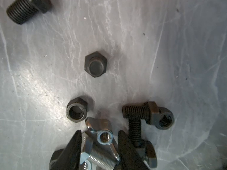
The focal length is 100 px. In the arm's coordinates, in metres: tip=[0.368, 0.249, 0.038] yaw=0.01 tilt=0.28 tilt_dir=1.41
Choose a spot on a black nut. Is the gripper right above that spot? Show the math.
Black nut: at (76, 111)
Where the gripper would land: (98, 130)
Gap right in the picture ≈ -0.023 m
Gap up in the picture ≈ 0.016 m
Picture right, in the arm's axes = (cos(yaw), sin(yaw)) = (cos(0.01), sin(0.01)) = (1.000, 0.010)
Picture up, in the arm's axes = (-sin(yaw), cos(yaw)) = (-0.010, 1.000)
Move = gap right × picture right + gap up × picture up = -0.023 × (1.000, 0.010) + 0.016 × (-0.010, 1.000) = (-0.023, 0.016) m
Goal = tip + move = (0.368, 0.249) + (-0.023, 0.016) = (0.345, 0.265) m
Distance to move = √((-0.023)² + 0.016²) = 0.028 m
Lined up (within 0.02 m)? 0.028 ≥ 0.02, so no
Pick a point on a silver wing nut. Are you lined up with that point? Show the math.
Silver wing nut: at (102, 135)
Where the gripper would land: (98, 130)
Gap right in the picture ≈ 0.005 m
Gap up in the picture ≈ -0.008 m
Picture right, in the arm's axes = (cos(yaw), sin(yaw)) = (cos(0.01), sin(0.01)) = (1.000, 0.010)
Picture up, in the arm's axes = (-sin(yaw), cos(yaw)) = (-0.010, 1.000)
Move = gap right × picture right + gap up × picture up = 0.005 × (1.000, 0.010) + (-0.008) × (-0.010, 1.000) = (0.005, -0.008) m
Goal = tip + move = (0.368, 0.249) + (0.005, -0.008) = (0.373, 0.241) m
Distance to move = √(0.005² + (-0.008)²) = 0.009 m
Lined up (within 0.02 m)? 0.009 < 0.02, so yes
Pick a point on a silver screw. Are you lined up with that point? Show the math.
Silver screw: at (100, 160)
Where the gripper would land: (98, 130)
Gap right in the picture ≈ 0.003 m
Gap up in the picture ≈ -0.035 m
Picture right, in the arm's axes = (cos(yaw), sin(yaw)) = (cos(0.01), sin(0.01)) = (1.000, 0.010)
Picture up, in the arm's axes = (-sin(yaw), cos(yaw)) = (-0.010, 1.000)
Move = gap right × picture right + gap up × picture up = 0.003 × (1.000, 0.010) + (-0.035) × (-0.010, 1.000) = (0.003, -0.035) m
Goal = tip + move = (0.368, 0.249) + (0.003, -0.035) = (0.371, 0.214) m
Distance to move = √(0.003² + (-0.035)²) = 0.035 m
Lined up (within 0.02 m)? 0.035 ≥ 0.02, so no
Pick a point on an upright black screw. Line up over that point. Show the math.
Upright black screw: at (95, 64)
Where the gripper would land: (98, 130)
Gap right in the picture ≈ -0.002 m
Gap up in the picture ≈ 0.064 m
Picture right, in the arm's axes = (cos(yaw), sin(yaw)) = (cos(0.01), sin(0.01)) = (1.000, 0.010)
Picture up, in the arm's axes = (-sin(yaw), cos(yaw)) = (-0.010, 1.000)
Move = gap right × picture right + gap up × picture up = -0.002 × (1.000, 0.010) + 0.064 × (-0.010, 1.000) = (-0.003, 0.064) m
Goal = tip + move = (0.368, 0.249) + (-0.003, 0.064) = (0.365, 0.313) m
Distance to move = √((-0.003)² + 0.064²) = 0.064 m
Already lined up (within 0.02 m)? 0.064 ≥ 0.02, so no
